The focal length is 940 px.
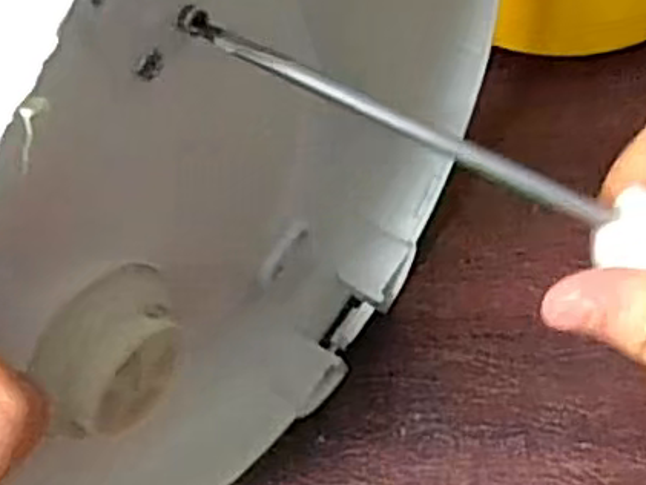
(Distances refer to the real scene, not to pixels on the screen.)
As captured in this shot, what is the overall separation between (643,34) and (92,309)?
266 mm

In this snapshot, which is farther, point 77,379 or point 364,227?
point 364,227

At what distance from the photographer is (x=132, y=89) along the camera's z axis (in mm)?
196

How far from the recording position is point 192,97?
215mm

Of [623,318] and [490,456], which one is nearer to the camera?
[623,318]

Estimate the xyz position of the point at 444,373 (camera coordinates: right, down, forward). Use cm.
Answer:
(4.4, 4.7, 33.8)

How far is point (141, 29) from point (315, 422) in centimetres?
18.6

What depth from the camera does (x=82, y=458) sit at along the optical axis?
27.1 centimetres

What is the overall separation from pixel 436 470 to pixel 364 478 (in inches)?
0.98

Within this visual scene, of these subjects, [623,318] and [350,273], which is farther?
[350,273]

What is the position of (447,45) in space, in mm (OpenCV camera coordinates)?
(41, -65, 303)

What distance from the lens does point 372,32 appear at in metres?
0.287

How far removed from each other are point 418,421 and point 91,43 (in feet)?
0.644

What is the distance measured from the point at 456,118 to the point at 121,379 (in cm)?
15.4

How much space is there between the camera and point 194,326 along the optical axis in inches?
11.93

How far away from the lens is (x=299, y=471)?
331mm

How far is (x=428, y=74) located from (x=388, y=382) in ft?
0.367

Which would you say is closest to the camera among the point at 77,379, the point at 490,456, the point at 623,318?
the point at 623,318

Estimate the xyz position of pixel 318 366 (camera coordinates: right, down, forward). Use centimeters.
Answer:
(-0.1, 4.3, 33.3)

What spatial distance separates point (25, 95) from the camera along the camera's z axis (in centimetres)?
14.7

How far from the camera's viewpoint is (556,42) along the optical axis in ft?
1.238

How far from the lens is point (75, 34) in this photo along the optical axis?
0.179m

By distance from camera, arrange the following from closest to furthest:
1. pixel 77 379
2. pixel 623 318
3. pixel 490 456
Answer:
pixel 623 318 < pixel 77 379 < pixel 490 456
